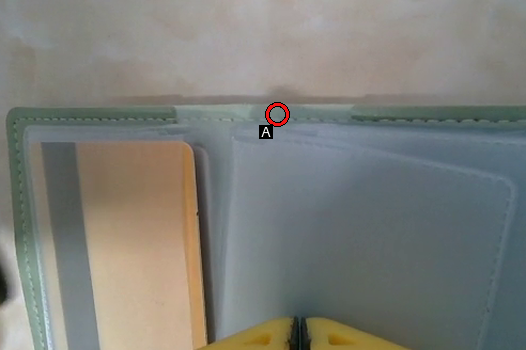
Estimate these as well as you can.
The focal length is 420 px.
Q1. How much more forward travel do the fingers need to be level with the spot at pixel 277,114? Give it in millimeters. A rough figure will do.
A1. 23 millimeters

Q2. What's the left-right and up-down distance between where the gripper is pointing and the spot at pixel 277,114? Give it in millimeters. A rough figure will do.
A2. 5 millimeters left, 44 millimeters up

